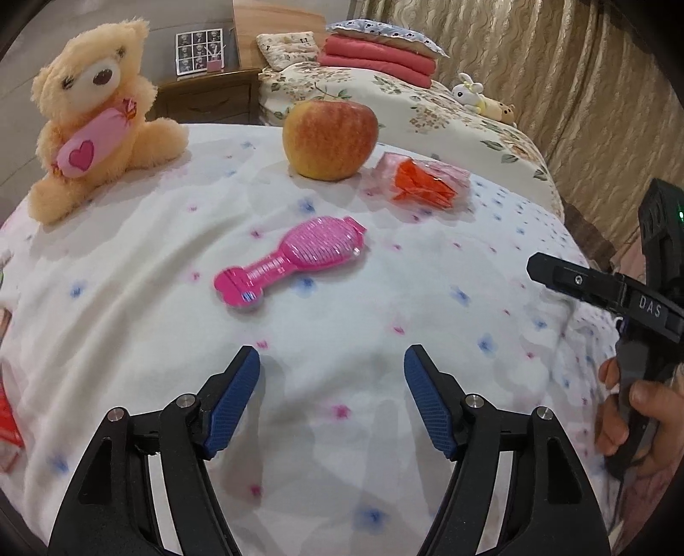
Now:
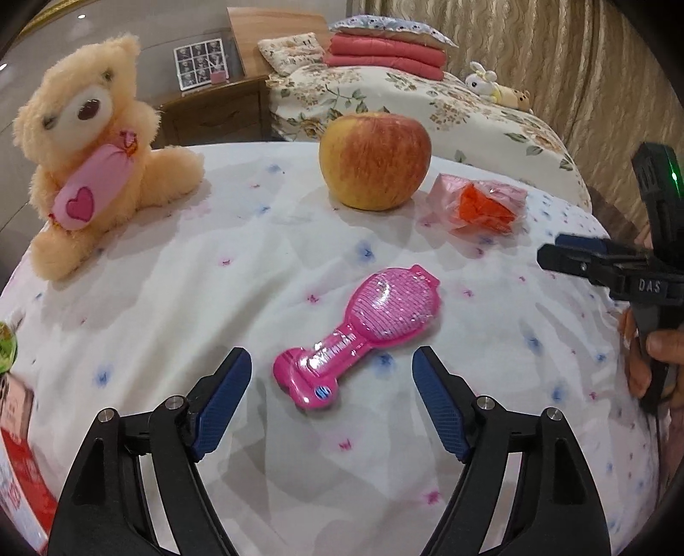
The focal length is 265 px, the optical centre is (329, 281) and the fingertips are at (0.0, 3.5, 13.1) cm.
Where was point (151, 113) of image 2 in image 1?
[149, 88]
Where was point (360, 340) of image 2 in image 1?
[287, 263]
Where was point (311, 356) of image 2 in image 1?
[245, 273]
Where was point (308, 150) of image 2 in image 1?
[278, 132]
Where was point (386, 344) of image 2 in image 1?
[309, 268]
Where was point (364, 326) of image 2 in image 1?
[293, 253]
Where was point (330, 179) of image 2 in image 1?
[288, 151]
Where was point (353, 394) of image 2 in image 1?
[276, 304]
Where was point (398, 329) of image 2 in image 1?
[320, 257]
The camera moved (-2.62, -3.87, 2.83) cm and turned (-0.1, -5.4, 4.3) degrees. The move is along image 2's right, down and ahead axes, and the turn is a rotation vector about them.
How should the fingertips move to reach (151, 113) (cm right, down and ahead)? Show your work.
Same point in image 1: (149, 88)
Lens distortion: too large to triangulate
Depth ~ 15.9 cm
Right of the camera ~ -15.9 cm
Down from the camera ~ -14.9 cm
Offset = (right, down, depth) - fingertips = (-15.9, -14.9, 15.9) - (0.0, 3.5, 13.1) = (-15.9, -18.4, 2.8) cm
If I closed now, would that point be between the fingertips? no
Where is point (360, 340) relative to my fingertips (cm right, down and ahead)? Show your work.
Same point in image 1: (287, 263)
Lens distortion: small
Corrected for the turn = (287, 263) rotated by (0.1, 5.4, -4.3) degrees = (311, 265)
Parallax in y = 265 - 340 = -75 px
Pixels from centre = 265 - 281 = -16 px
Depth = (focal length * move down - pixels from centre * move ahead) / parallax = (265 * (-3.87) - (-16) * 2.83) / (-75) = (-1025.55 - (-45.28)) / (-75) = -980.27 / (-75) = 13.1 cm
Right of the camera = (x - centre x) * depth / focal length = (360 - 329) * 13.1 / 265 = 1.5 cm
Down from the camera = (y - centre y) * depth / focal length = (340 - 281) * 13.1 / 265 = 2.9 cm
Offset = (right, down, depth) - fingertips = (1.5, 2.9, 13.1) - (0.0, 3.5, 13.1) = (1.5, -0.6, 0.0) cm
If I closed now, would that point be between the fingertips? yes
